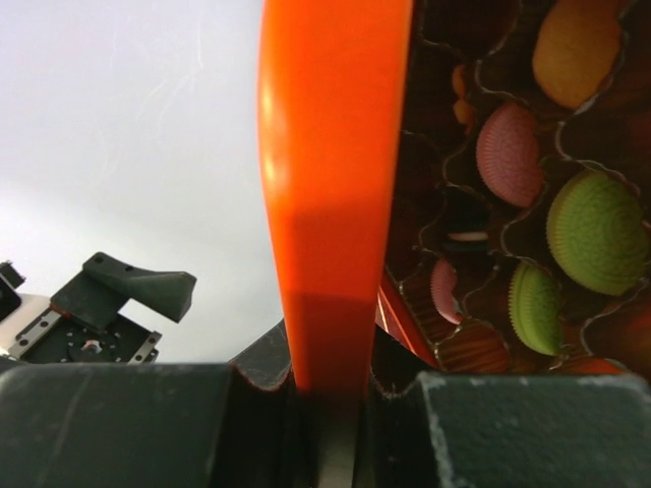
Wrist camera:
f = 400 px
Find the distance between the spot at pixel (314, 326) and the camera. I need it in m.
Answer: about 0.065 meters
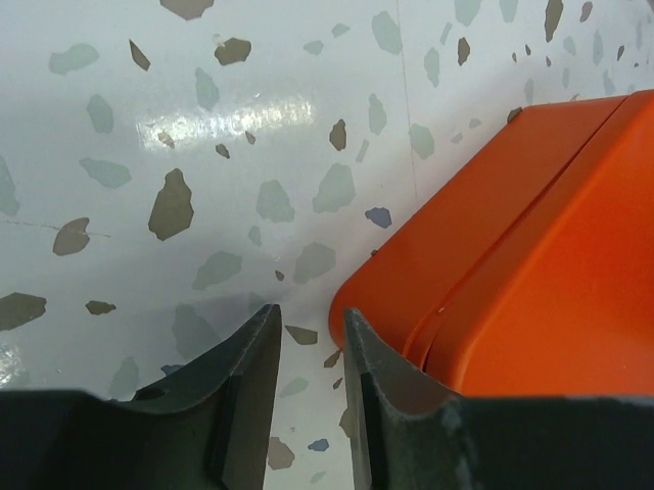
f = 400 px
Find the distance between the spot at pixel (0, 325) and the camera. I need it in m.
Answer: about 0.123 meters
